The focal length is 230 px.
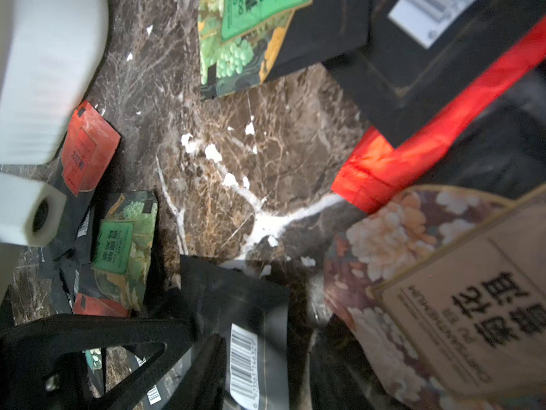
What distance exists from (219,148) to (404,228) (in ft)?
0.315

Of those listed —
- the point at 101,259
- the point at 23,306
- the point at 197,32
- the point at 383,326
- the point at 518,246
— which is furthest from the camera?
the point at 23,306

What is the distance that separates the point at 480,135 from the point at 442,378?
6.9 centimetres

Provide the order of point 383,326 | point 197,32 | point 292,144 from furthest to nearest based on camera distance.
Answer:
point 197,32, point 292,144, point 383,326

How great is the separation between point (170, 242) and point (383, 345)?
134mm

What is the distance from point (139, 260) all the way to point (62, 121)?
0.558 ft

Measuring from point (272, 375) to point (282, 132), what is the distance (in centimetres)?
10.5

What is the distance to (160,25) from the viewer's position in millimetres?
149

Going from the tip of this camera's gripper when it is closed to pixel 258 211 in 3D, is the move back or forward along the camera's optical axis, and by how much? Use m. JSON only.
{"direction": "forward", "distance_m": 0.022}

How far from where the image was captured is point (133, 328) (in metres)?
0.113

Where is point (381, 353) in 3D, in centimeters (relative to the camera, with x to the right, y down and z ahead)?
(3.9, 5.0, 8.3)

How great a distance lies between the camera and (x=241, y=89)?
112 mm

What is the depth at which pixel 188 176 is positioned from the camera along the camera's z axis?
14.2 centimetres

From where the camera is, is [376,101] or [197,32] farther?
[197,32]

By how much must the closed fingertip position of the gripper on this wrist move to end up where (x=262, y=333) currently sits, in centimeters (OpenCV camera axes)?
(-0.2, 0.4, 1.4)

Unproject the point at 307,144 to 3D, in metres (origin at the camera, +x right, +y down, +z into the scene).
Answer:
(0.015, -0.024, 0.100)

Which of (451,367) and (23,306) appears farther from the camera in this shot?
(23,306)

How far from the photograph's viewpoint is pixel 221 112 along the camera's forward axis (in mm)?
125

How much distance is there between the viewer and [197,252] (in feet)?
0.465

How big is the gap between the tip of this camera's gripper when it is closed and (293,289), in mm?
24

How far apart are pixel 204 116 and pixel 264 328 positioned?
0.363 ft

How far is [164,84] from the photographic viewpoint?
150 millimetres

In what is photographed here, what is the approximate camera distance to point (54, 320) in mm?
99

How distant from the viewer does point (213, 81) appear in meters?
0.122

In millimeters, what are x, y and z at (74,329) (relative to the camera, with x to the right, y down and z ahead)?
(-89, 52, 98)

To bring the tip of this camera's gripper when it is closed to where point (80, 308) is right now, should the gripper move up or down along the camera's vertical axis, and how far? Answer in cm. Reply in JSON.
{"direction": "down", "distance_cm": 2.9}
